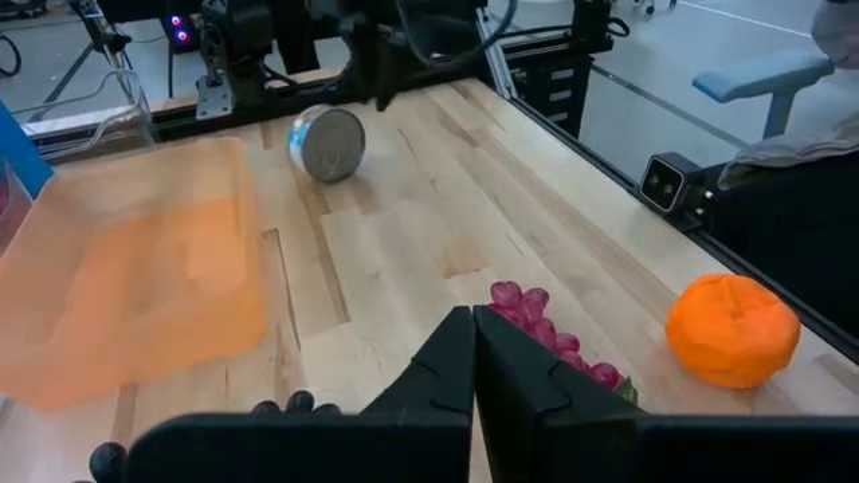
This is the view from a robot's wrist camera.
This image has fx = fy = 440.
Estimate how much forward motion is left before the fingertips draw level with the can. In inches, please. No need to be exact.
16 inches

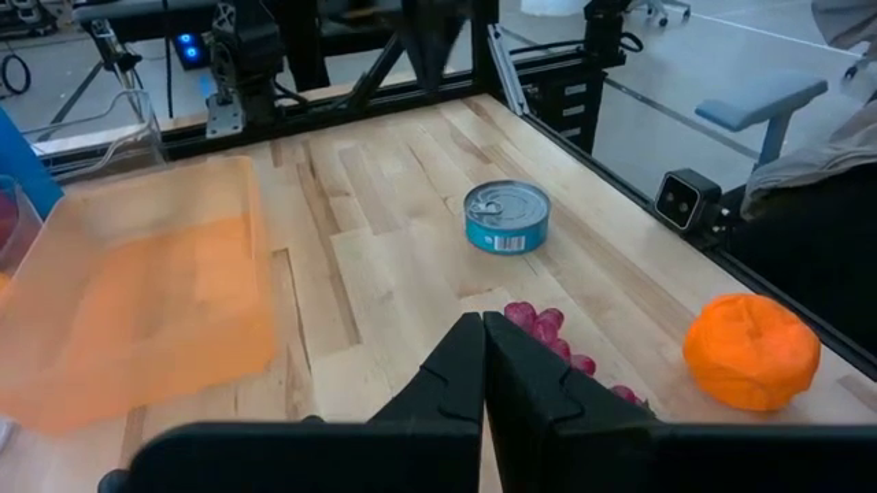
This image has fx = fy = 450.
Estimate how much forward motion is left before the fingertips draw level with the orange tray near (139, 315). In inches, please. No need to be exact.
10 inches

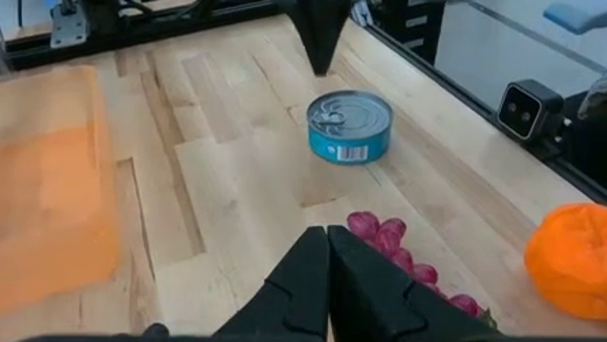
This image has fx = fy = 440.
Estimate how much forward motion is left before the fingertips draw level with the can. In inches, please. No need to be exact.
13 inches

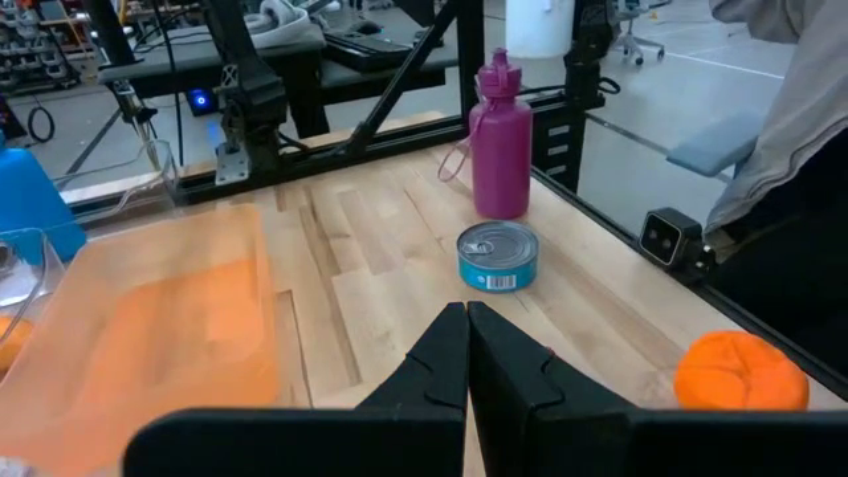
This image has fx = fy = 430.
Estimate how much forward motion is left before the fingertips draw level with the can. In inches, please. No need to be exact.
13 inches

